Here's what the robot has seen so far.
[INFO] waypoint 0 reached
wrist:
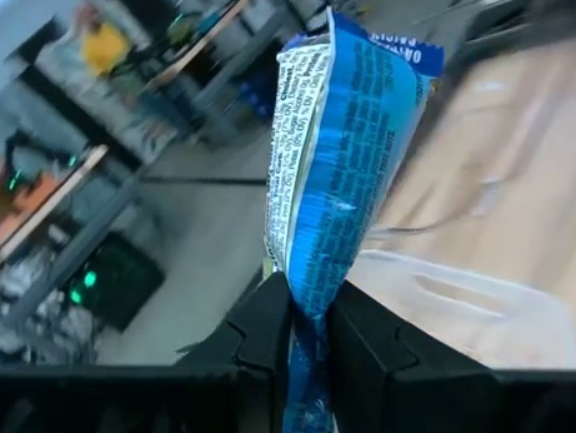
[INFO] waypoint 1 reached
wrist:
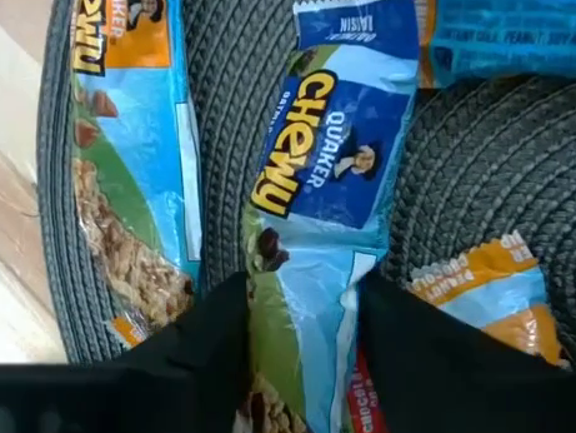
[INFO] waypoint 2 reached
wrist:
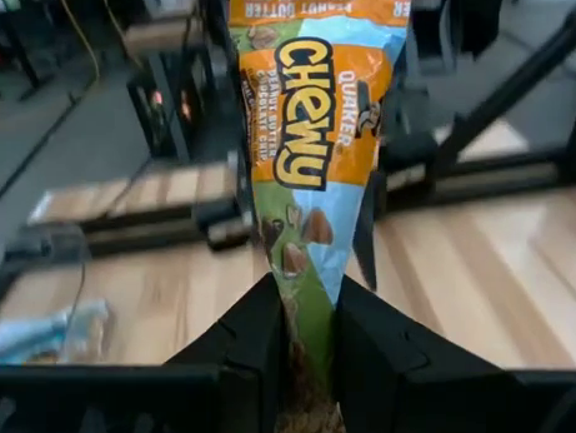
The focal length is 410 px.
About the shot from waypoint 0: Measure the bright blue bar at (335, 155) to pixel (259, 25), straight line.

382 cm

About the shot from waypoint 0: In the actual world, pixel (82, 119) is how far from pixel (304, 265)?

421 cm

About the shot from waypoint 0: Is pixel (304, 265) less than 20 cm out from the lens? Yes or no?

yes

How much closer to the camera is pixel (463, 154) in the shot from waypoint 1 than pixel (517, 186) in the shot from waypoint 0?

22 cm

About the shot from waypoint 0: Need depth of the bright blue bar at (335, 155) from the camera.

8 cm

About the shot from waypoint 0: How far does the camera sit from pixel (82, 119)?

371 cm

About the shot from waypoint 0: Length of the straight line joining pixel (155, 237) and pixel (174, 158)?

165 cm

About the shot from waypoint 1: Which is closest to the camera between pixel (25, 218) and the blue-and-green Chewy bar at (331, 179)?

the blue-and-green Chewy bar at (331, 179)

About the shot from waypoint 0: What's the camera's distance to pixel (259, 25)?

352 cm

